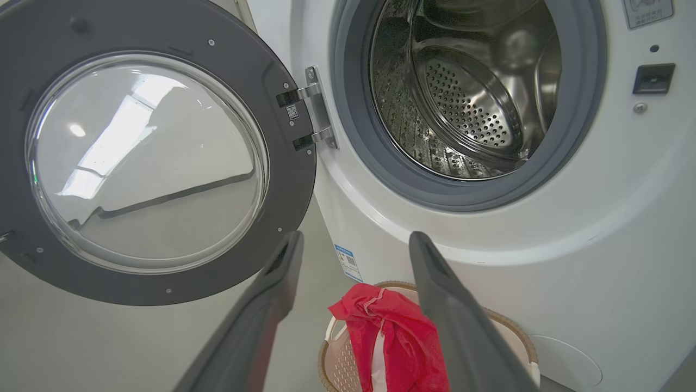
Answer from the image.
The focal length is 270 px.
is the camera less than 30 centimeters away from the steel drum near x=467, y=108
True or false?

False.

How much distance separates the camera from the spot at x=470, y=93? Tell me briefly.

Looks like 55.4 centimeters.

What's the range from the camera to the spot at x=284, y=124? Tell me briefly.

Roughly 40.8 centimeters.

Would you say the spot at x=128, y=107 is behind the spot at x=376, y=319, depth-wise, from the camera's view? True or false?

False.

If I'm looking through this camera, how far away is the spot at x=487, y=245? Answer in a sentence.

I'd estimate 35.2 centimeters.

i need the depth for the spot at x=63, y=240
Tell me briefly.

Looks like 31.3 centimeters.

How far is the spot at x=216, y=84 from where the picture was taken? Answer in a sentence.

I'd estimate 34.5 centimeters.

